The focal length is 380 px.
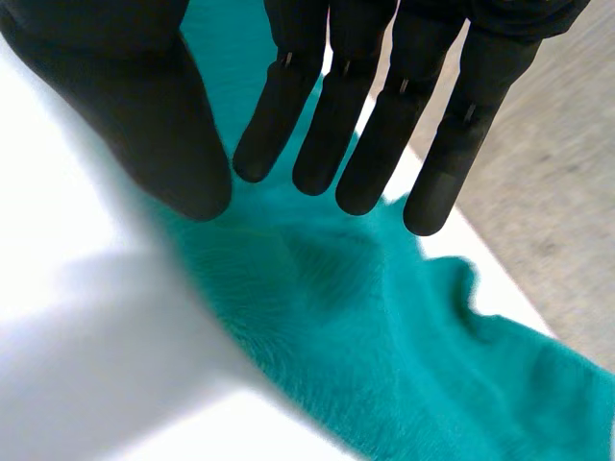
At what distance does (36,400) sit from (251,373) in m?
0.08

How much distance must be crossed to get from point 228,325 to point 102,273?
2.34 inches

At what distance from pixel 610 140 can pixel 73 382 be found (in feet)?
2.17

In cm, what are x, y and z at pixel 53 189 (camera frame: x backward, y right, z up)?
(-16.2, -10.8, 1.6)

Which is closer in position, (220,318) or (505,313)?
(220,318)

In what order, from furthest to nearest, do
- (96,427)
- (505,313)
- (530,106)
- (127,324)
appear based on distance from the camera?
(530,106) > (505,313) > (127,324) > (96,427)

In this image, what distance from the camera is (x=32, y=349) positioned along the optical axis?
0.12 metres

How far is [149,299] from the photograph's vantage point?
6.34 inches

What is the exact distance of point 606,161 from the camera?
524 millimetres

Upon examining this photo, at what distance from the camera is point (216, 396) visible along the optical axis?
0.15m

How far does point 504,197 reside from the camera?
1.984 ft

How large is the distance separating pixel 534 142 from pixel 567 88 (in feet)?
0.28

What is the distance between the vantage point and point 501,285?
535mm

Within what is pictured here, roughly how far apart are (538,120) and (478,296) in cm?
31.9

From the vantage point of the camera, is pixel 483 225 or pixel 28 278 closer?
pixel 28 278

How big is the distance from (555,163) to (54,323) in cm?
64.5

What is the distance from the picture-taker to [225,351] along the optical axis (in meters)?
0.17

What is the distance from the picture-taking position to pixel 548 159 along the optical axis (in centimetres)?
56.7

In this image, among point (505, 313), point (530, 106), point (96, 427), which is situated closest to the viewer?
point (96, 427)

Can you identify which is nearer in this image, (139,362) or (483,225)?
(139,362)

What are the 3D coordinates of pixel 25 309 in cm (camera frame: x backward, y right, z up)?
(-12.9, -9.6, -2.8)

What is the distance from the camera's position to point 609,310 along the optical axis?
0.53 metres

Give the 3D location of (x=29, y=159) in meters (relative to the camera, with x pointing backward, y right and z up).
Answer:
(-0.163, -0.120, 0.029)
